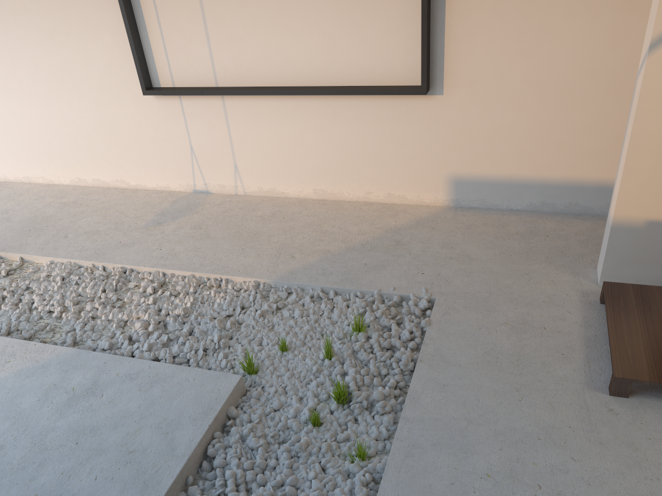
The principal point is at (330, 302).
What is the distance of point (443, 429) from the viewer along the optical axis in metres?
2.21

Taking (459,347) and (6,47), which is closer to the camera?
(459,347)

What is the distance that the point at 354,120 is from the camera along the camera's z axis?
3.67 meters

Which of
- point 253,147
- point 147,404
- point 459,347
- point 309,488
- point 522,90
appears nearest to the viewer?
point 309,488

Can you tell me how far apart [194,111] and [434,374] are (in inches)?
104

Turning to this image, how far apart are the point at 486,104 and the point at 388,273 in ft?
3.89

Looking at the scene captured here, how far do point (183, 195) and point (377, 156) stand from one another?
1558 mm

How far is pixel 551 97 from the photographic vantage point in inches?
127

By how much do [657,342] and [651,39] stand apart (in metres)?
1.22

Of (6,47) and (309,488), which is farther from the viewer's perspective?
(6,47)

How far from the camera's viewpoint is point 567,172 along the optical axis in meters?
3.44

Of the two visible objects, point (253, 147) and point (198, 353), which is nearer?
point (198, 353)

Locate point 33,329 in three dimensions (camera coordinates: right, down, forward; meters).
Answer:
(-1.60, 0.15, 3.07)

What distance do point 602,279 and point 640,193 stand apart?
1.58 feet

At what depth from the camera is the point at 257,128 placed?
3913 millimetres

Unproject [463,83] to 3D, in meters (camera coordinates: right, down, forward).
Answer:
(0.77, -1.28, 3.34)

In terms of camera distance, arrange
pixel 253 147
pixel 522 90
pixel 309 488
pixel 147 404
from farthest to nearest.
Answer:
pixel 253 147 > pixel 522 90 > pixel 147 404 > pixel 309 488

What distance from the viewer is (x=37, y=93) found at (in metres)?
4.32

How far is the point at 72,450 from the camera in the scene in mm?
2204

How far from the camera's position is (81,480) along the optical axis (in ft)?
6.82

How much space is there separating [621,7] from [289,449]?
273cm

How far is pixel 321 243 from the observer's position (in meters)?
3.53

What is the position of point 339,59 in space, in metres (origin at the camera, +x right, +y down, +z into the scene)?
(0.05, -1.47, 3.46)
